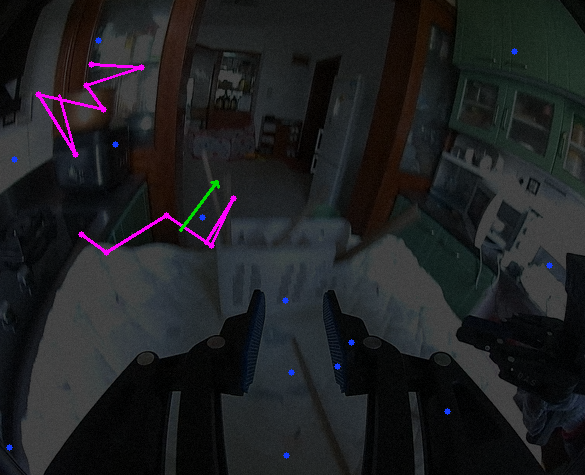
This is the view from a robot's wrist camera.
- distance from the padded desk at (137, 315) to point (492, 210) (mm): 1135
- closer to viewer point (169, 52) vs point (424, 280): point (424, 280)
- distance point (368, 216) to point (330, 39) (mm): 3515
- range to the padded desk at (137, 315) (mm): 297
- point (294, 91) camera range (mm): 3780
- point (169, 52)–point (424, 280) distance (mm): 1155
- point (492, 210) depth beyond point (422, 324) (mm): 313
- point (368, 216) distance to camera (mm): 1401
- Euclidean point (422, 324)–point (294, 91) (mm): 4424
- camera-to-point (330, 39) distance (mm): 2901
